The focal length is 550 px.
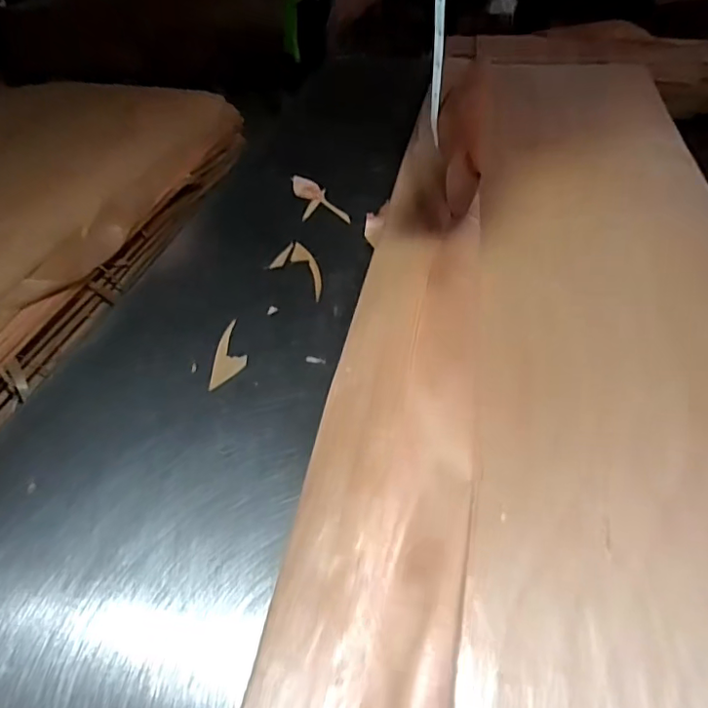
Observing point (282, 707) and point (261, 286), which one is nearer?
point (282, 707)

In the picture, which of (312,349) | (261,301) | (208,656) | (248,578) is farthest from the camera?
(261,301)

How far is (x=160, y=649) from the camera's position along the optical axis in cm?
59.9

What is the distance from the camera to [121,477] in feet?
2.498

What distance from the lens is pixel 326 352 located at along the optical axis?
93.7 centimetres

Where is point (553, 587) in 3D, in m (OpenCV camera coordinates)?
(0.229, 0.268, 0.628)

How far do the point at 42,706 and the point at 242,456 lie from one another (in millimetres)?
347

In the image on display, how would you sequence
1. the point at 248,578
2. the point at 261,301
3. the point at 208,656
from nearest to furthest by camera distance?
1. the point at 208,656
2. the point at 248,578
3. the point at 261,301

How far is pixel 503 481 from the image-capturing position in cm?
72.4

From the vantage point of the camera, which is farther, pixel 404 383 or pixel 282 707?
pixel 404 383

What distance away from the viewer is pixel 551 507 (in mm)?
701

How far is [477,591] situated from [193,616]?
1.058ft

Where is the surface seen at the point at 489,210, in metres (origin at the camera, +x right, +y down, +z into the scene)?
(0.296, -0.316, 1.194)

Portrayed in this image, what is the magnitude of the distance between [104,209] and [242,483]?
1.412 m

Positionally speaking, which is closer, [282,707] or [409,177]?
[282,707]

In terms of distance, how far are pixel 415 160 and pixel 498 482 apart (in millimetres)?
977

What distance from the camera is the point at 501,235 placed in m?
1.113

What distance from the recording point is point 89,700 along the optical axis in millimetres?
573

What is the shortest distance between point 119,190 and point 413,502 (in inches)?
65.55

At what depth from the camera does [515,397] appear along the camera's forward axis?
2.720ft

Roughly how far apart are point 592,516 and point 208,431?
0.542 metres

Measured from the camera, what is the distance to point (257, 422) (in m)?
0.836

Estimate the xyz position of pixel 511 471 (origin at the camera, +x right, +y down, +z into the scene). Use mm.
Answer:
(212, 158, 736)
